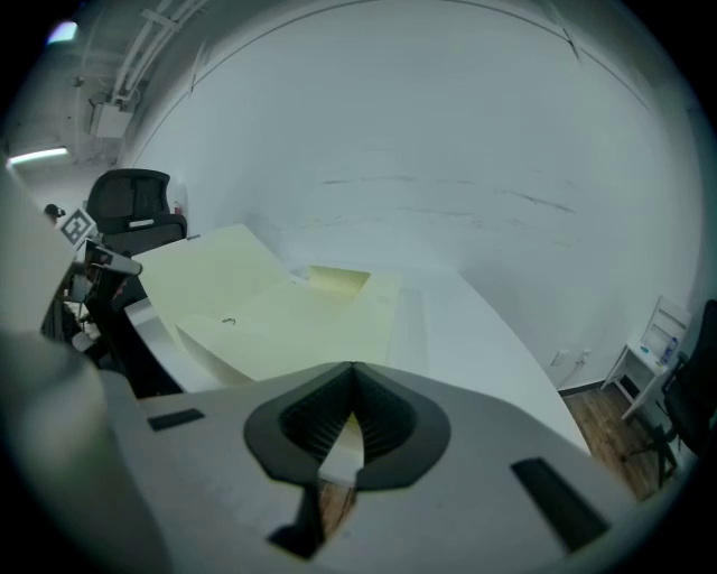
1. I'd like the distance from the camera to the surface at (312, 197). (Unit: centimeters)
Roughly 61.3 cm
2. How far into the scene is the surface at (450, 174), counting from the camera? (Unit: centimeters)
Roughly 46.7 cm
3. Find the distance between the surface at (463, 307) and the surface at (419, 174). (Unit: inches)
Roughly 17.7 in
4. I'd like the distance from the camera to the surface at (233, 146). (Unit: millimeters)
Roughly 606 mm
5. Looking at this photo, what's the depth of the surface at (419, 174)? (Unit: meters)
Roughly 0.495 m
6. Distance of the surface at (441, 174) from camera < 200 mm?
Nope
